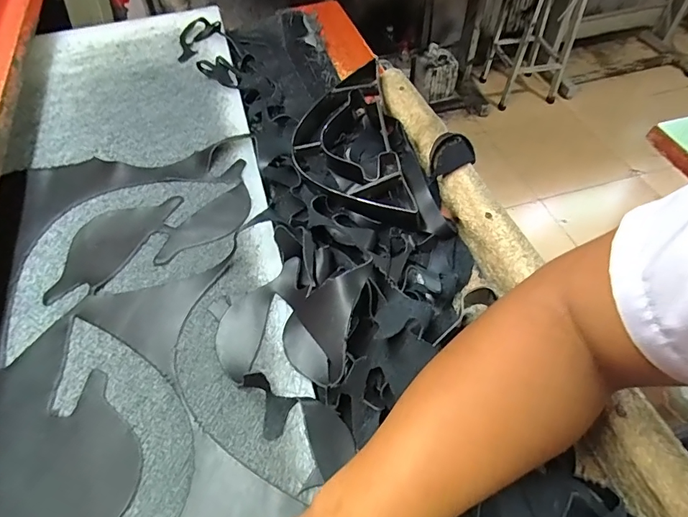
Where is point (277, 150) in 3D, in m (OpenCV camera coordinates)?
(-0.083, -0.136, 0.546)

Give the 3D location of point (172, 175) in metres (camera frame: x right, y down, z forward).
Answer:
(-0.196, -0.095, 0.495)

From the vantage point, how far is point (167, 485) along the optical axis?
0.309 meters

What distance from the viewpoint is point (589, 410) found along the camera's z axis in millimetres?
272

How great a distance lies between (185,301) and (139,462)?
0.450 ft

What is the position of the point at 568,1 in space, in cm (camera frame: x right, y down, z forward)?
(108.4, -123.9, 210.1)

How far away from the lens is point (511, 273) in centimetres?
40.1

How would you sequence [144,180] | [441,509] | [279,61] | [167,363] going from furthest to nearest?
[279,61] > [144,180] > [167,363] > [441,509]

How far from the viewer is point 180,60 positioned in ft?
2.119

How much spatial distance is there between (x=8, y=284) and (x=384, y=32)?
1.992 metres

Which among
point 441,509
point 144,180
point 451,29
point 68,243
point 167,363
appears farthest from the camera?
point 451,29

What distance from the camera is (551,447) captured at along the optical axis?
266 millimetres

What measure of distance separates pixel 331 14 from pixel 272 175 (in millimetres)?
396

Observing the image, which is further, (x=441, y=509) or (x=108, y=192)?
(x=108, y=192)

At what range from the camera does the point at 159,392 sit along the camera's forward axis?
35.0 cm

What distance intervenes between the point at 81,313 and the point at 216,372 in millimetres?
144

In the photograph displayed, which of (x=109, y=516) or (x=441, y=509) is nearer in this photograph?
(x=441, y=509)

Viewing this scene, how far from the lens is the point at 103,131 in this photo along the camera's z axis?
0.549 meters

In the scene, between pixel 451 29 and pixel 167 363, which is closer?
pixel 167 363

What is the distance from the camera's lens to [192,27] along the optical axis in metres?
0.689

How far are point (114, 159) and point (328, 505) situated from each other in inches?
18.11

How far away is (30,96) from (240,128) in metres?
0.306

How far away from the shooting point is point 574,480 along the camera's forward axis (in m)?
0.310
